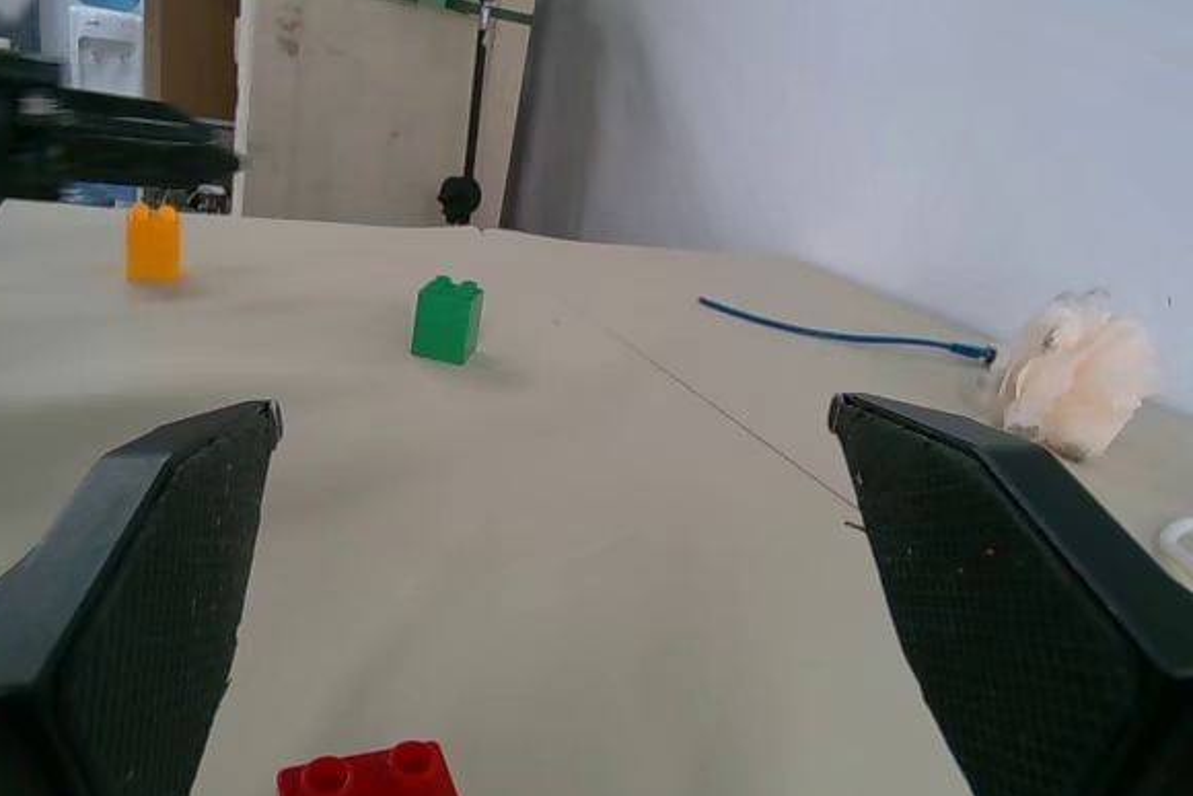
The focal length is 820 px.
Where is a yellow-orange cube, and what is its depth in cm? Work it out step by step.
Pixel: (151, 245)
Opposite edges: (126, 243), (179, 243)
Apparent size = 179 - 126 = 53 px
Real size ≈ 3.2 cm
Depth = focal length * real size / apparent size = 820 * 3.2 / 53 = 49.5 cm
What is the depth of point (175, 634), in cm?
7.2
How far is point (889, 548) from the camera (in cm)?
9.0
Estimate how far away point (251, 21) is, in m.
1.097
